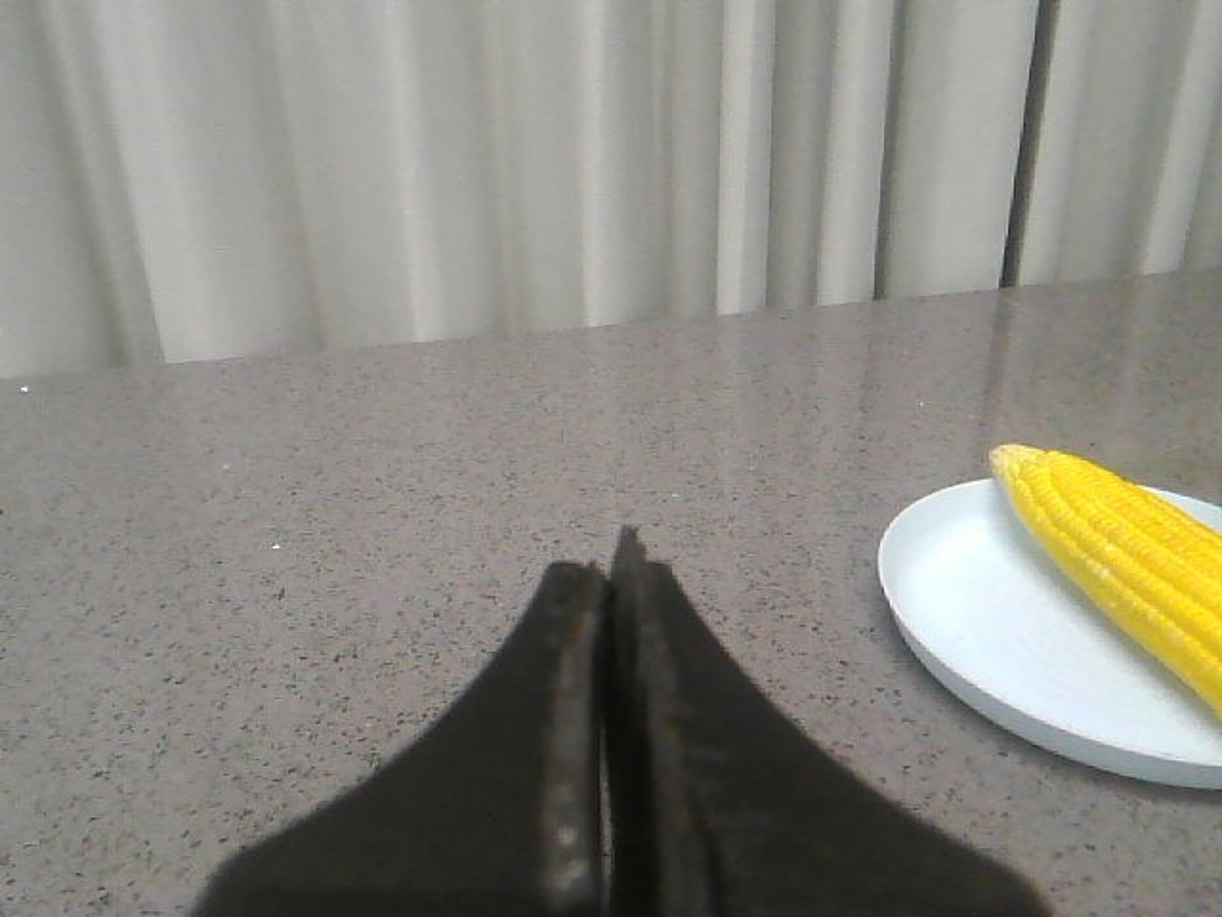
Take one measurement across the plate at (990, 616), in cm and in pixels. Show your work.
Real size ≈ 14.6 cm
Edge pixels: (901, 513), (1155, 780)
Apparent size = √((1155 − 901)² + (780 − 513)²) = 369 px
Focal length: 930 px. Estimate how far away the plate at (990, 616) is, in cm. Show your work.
Depth = focal length × real size ÷ apparent size = 930 × 14.6 ÷ 369 = 36.8 cm
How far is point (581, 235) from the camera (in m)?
0.722
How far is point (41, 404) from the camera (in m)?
0.630
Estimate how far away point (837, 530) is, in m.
0.451
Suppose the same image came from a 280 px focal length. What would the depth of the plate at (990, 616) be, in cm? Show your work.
Depth = focal length × real size ÷ apparent size = 280 × 14.6 ÷ 369 = 11.1 cm
